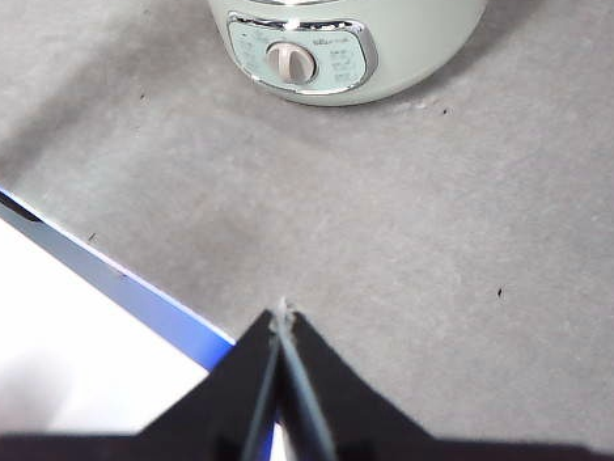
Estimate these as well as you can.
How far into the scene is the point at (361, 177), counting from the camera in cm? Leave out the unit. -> 48.5
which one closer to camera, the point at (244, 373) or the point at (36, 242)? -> point at (244, 373)
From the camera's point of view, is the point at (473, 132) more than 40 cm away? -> yes
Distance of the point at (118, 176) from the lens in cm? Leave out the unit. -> 54.2
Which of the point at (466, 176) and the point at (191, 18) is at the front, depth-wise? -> point at (466, 176)
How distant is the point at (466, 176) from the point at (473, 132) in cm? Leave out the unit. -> 4.1
